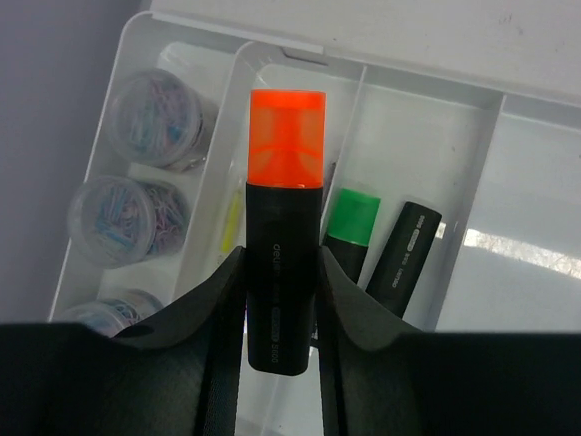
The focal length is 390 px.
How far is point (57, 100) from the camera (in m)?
0.296
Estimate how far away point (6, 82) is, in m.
0.256
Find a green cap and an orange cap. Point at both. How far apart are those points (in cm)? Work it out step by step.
Green cap: at (353, 215), depth ≈ 24.5 cm
Orange cap: at (287, 117), depth ≈ 12.1 cm
Gap in the image plane ≈ 4.9 cm
Depth gap = 24.5 - 12.1 = 12.4 cm
Straight-line distance = √(gap in the image plane² + depth gap²) = √(4.9² + 12.4²) = 13.3 cm
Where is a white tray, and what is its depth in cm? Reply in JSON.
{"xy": [513, 169], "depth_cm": 24.0}
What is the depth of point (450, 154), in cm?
24.8
